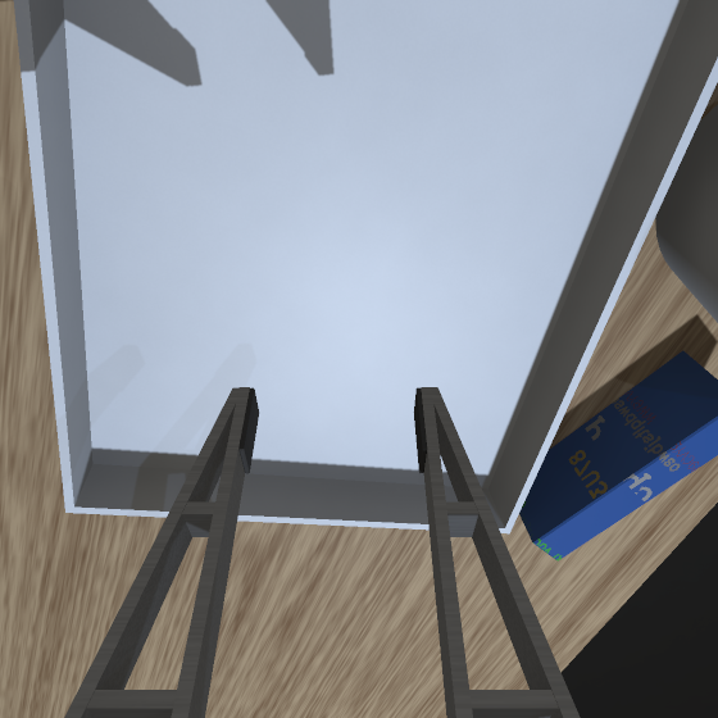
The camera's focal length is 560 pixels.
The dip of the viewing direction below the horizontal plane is 58 degrees.
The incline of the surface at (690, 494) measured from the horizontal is 0 degrees.
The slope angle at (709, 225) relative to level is 81 degrees.
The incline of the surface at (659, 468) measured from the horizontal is 1 degree.
